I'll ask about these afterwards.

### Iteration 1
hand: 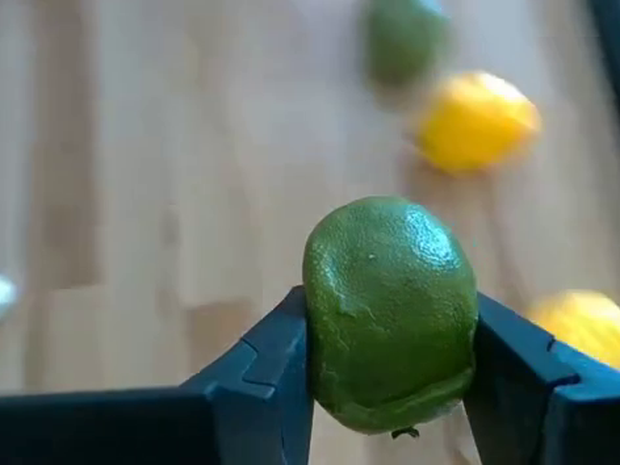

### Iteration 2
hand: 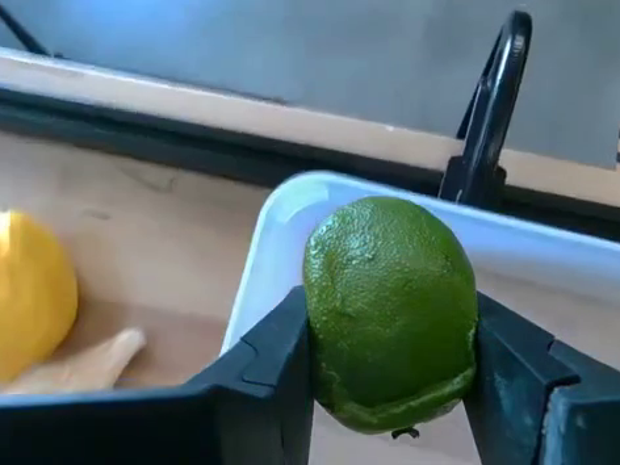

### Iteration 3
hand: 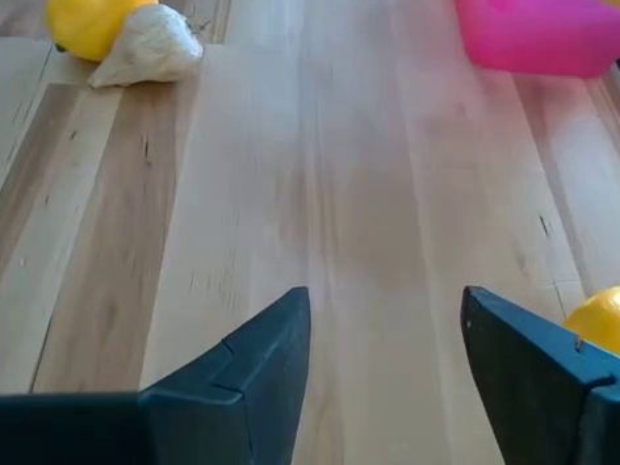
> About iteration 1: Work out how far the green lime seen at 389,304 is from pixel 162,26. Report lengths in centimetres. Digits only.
26.7
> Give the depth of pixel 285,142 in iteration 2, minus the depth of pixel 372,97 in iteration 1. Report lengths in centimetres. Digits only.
-6.6
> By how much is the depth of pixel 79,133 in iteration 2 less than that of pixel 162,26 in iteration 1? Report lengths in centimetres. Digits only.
5.9
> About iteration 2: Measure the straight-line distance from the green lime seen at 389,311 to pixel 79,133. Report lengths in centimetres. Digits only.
19.8
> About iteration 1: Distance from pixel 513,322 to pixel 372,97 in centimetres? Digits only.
21.0
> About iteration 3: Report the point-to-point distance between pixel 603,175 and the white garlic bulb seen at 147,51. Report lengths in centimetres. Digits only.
29.2
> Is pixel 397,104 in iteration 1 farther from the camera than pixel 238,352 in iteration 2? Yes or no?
yes
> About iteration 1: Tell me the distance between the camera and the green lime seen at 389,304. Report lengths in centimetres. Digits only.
8.1
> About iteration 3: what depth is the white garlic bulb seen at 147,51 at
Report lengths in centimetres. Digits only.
25.6
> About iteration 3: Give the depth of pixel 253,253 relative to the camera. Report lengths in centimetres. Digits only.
22.4
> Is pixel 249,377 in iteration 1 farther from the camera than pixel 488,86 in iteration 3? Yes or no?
no
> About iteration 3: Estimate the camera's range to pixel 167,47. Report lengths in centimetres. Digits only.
25.6
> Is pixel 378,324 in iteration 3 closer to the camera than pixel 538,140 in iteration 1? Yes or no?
yes
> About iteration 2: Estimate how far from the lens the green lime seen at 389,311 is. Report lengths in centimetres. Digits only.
8.0
